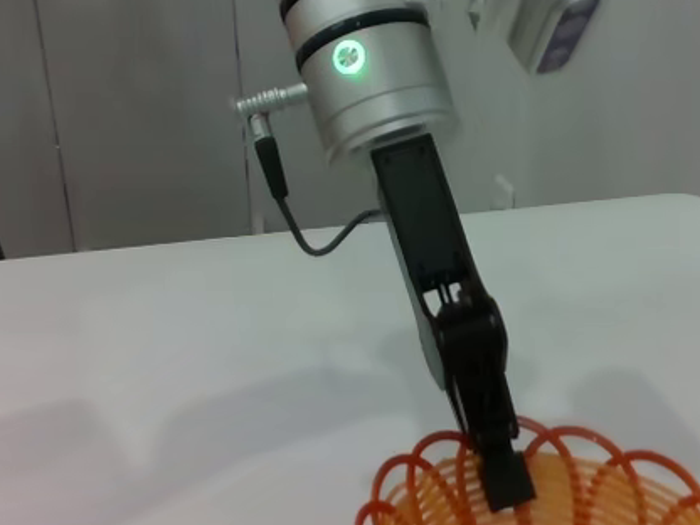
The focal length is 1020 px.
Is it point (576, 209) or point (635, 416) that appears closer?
point (635, 416)

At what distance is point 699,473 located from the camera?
525 mm

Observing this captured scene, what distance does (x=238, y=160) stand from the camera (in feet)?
6.509

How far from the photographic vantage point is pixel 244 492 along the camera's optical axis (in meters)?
0.513

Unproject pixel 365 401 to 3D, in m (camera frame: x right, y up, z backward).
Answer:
(0.009, -0.079, -0.584)

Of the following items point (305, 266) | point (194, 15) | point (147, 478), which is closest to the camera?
point (147, 478)

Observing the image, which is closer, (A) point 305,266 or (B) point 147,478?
(B) point 147,478

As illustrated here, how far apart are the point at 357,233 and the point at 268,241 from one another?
2.72 inches

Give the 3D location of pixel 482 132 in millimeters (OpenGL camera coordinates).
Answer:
(212, 210, -1617)

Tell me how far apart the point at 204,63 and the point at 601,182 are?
3.063 feet

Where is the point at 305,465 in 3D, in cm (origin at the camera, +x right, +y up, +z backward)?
(-2.2, -10.4, -53.3)

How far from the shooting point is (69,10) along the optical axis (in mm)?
1793

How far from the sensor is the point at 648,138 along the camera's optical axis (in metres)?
1.055

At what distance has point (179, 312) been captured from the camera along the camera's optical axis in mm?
680

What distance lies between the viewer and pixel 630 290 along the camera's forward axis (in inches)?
27.97

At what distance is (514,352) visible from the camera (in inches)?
24.86

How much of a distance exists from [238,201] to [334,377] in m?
1.446

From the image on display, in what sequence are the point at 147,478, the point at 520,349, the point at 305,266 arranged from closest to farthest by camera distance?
the point at 147,478 → the point at 520,349 → the point at 305,266

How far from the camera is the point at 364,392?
59.3 centimetres

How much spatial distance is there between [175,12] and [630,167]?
100.8 cm

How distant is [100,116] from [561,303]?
1.381 meters

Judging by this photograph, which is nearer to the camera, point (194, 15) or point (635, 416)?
point (635, 416)

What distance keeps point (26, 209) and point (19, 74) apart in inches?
10.47
